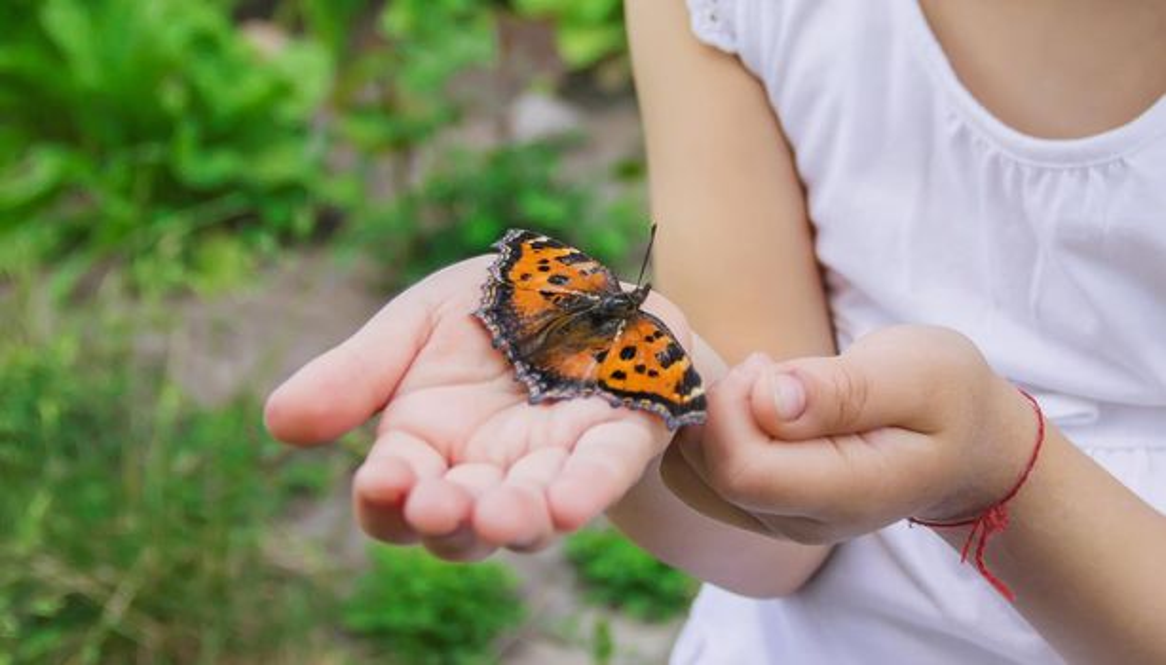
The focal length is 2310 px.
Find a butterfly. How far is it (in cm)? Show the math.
Position in the image: (583, 331)
Opposite edges: (490, 266), (703, 415)
Size in the image = √((703 − 490)² + (415 − 266)²) = 260 px
Physical size ≈ 5.7 cm
Depth = focal length × physical size ÷ size in the image = 2310 × 5.7 ÷ 260 = 50.6 cm
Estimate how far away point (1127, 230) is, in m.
0.569
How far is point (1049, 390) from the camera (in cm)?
58.7
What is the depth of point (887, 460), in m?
0.496
